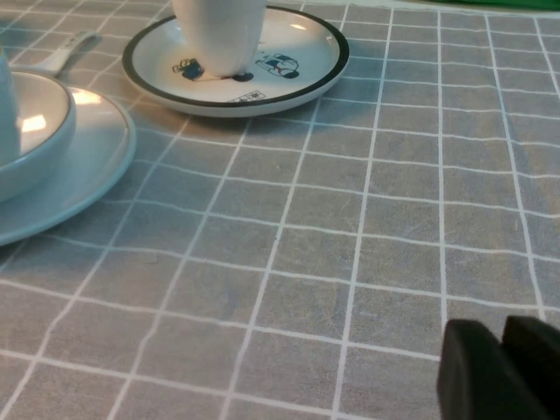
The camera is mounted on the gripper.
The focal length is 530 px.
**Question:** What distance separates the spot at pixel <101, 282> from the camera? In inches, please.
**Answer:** 11.7 inches.

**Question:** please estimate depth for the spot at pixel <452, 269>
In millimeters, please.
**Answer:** 299 millimeters.

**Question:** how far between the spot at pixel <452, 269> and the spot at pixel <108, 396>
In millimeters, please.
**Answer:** 192 millimeters.

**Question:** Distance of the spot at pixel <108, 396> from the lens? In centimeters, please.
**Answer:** 24.7 centimeters.

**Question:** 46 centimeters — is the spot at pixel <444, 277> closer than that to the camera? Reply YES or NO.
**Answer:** YES.

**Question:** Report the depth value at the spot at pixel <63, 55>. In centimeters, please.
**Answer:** 49.0 centimeters.

